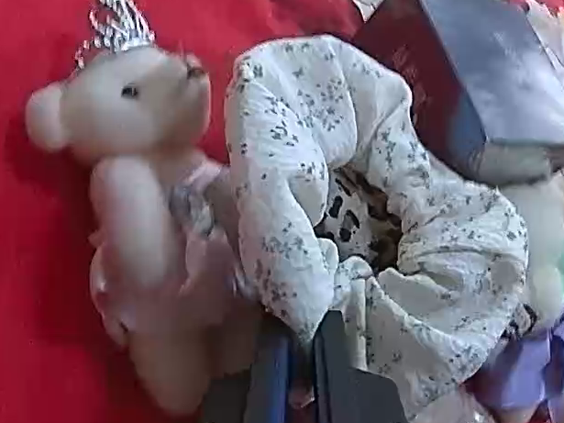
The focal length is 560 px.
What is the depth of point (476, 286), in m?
0.133
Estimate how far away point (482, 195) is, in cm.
15.1
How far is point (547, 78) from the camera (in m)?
0.211
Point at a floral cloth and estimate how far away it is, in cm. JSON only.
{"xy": [309, 106], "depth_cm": 14.1}
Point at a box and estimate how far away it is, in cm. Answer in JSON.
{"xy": [492, 106], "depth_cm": 18.0}
